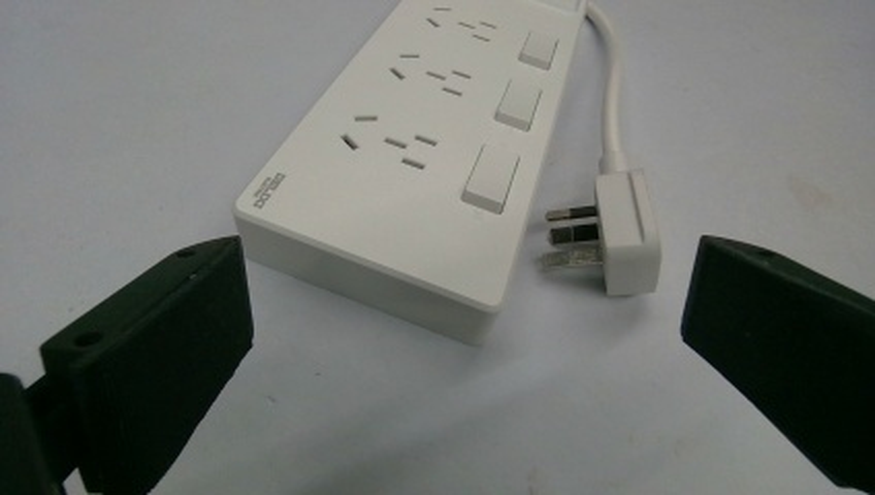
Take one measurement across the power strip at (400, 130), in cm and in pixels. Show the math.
Actual span ≈ 8.3 cm
Edge pixels: (319, 103), (538, 176)
Apparent span = √((538 - 319)² + (176 - 103)²) = 231 px
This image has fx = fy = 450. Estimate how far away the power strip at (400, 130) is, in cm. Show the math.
Depth = focal length · actual span / apparent span = 450 · 8.3 / 231 = 16.2 cm
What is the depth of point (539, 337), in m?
0.150
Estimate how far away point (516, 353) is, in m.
0.146
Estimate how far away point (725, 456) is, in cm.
13.6
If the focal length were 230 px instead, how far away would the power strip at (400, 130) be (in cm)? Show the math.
Depth = focal length · actual span / apparent span = 230 · 8.3 / 231 = 8.3 cm
